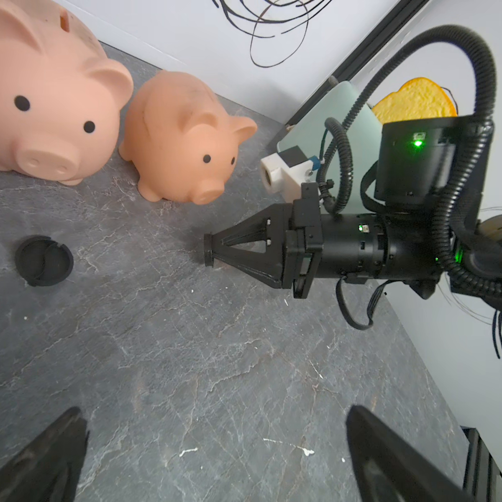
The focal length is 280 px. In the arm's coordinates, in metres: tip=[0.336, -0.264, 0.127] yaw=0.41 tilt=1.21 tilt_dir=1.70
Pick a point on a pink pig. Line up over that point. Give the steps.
Pink pig: pixel (43, 93)
Spot straight below the gripper: (97, 443)
Error right in the image ≈ -0.098 m
Error up in the image ≈ 0.152 m
Image right, in the arm's axes = (cos(yaw), sin(yaw)) = (cos(0.41), sin(0.41)) = (0.917, 0.399)
Image up, in the arm's axes = (-sin(yaw), cos(yaw)) = (-0.399, 0.917)
Move = error right × image right + error up × image up = -0.098 × (0.917, 0.399) + 0.152 × (-0.399, 0.917) = (-0.151, 0.100) m
New position = tip + move = (0.336, -0.264) + (-0.151, 0.100) = (0.185, -0.164) m
Distance to move = √((-0.151)² + 0.100²) = 0.181 m
Lined up to begin with (within 0.02 m)? 0.181 ≥ 0.02, so no
